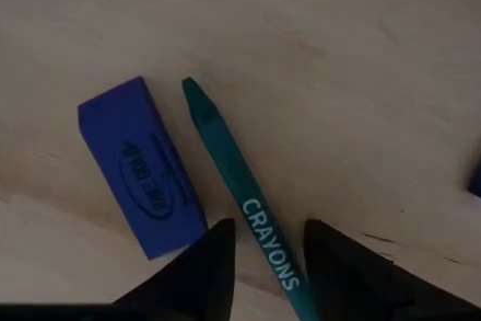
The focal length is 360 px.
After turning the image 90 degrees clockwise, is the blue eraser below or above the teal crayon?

Above.

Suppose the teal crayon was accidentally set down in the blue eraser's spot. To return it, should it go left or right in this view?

Right.

